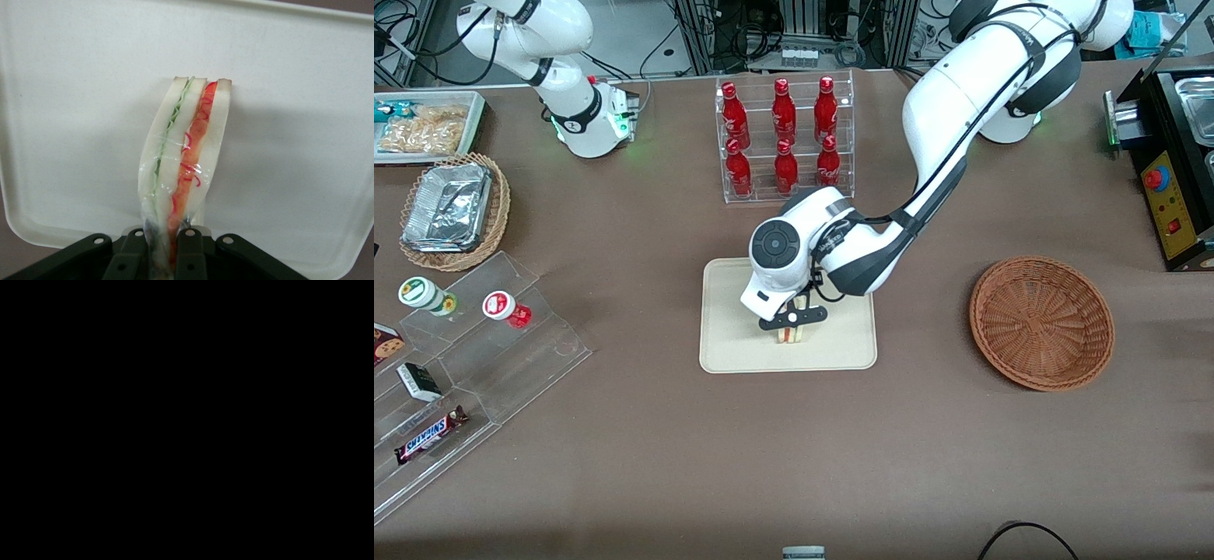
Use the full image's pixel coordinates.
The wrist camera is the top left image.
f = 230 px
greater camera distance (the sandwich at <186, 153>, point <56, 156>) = point <56, 156>
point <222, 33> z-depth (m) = 0.187
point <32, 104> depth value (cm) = 21.3
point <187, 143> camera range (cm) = 14.4
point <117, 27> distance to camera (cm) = 18.9
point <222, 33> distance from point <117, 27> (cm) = 8.8
